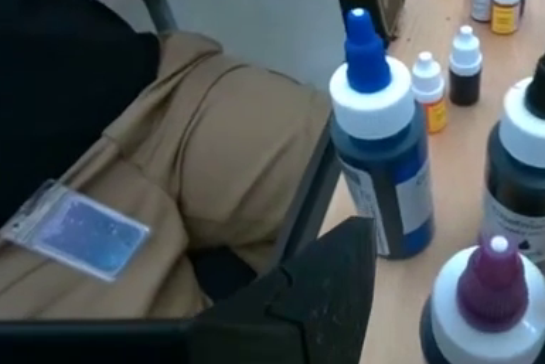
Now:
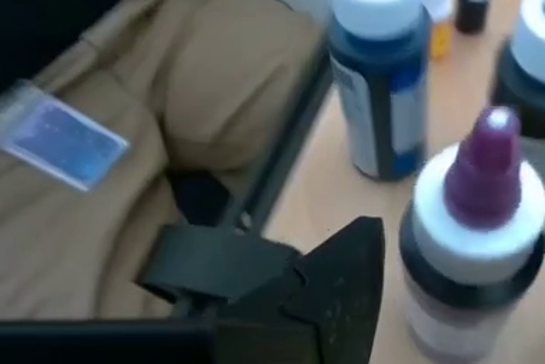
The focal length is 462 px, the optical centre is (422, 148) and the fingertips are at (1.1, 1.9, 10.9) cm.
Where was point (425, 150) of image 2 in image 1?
[432, 224]
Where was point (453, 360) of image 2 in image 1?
out of view
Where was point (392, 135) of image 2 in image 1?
[401, 222]
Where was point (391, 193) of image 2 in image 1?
[404, 268]
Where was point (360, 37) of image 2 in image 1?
[361, 138]
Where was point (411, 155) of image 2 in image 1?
[420, 230]
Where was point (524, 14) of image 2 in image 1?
[507, 109]
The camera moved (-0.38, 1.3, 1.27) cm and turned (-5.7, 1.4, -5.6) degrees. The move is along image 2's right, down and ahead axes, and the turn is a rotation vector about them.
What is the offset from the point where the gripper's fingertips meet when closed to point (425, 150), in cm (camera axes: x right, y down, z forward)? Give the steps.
Match in image 1: (432, 224)
Lens distortion: small
Without the rotation = (432, 224) rotated by (5.7, -1.4, 5.6) degrees = (416, 178)
Disparity in y = 178 - 150 = 28 px
Pixels from centre = 178 - 148 = 30 px
Depth = (focal length × move down - pixels from centre × move ahead) / disparity = (462 × 1.3 - 30 × 1.27) / 28 = (600.6 - 38.1) / 28 = 562.5 / 28 = 20.1 cm
Right of the camera = (x - centre x) × depth / focal length = (425 - 422) × 20.1 / 462 = 0.1 cm
Down from the camera = (y - centre y) × depth / focal length = (150 - 148) × 20.1 / 462 = 0.1 cm
From the fingertips = (right, down, depth) - fingertips = (0.1, 0.1, 20.1) - (1.1, 1.9, 10.9) = (-1.0, -1.8, 9.2) cm
Would the fingertips close on that exact spot? no
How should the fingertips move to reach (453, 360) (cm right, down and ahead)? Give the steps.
Match in image 1: out of view, so can't triangulate
Estimated depth ≈ 15.5 cm
Right of the camera = (x - centre x) × depth / focal length = (453 - 422) × 15.5 / 462 = 1.0 cm
Down from the camera = (y - centre y) × depth / focal length = (360 - 148) × 15.5 / 462 = 7.1 cm
From the fingertips = (right, down, depth) - fingertips = (1.0, 7.1, 15.5) - (1.1, 1.9, 10.9) = (-0.1, 5.2, 4.6) cm
Would the fingertips close on that exact spot? no
